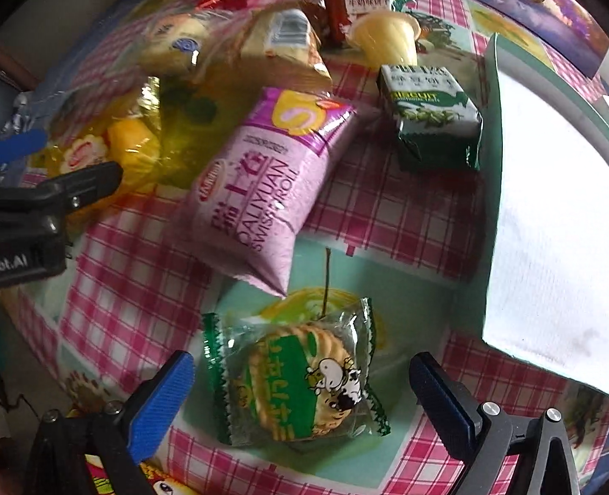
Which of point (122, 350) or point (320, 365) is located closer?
point (320, 365)

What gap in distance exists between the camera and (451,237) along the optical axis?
0.387 ft

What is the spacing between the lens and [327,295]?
4.69 inches

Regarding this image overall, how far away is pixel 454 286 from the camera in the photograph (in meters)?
0.114

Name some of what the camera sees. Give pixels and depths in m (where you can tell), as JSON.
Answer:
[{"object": "green biscuit box", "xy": [430, 109], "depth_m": 0.089}, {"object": "yellow jelly cup", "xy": [388, 34]}, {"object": "pink Swiss roll packet", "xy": [270, 181], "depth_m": 0.093}, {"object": "yellow packet", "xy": [117, 144], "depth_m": 0.109}, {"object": "green-wrapped biscuit packet", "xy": [295, 380], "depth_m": 0.093}]

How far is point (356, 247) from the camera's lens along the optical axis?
0.400 feet

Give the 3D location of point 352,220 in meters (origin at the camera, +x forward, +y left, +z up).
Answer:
(0.124, -0.023, 0.013)

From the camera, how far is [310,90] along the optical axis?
121 mm

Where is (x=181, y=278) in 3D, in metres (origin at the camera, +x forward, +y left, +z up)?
(0.128, 0.066, -0.015)

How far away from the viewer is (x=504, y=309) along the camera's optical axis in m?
0.106

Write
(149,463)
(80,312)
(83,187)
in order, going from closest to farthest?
(83,187)
(149,463)
(80,312)

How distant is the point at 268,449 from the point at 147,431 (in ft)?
0.238

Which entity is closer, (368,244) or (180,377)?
(180,377)

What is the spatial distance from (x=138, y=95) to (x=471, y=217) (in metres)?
0.204

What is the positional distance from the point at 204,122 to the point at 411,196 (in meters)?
0.132

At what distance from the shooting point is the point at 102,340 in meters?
0.126

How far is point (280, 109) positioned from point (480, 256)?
0.107 metres

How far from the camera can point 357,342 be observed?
0.102 metres
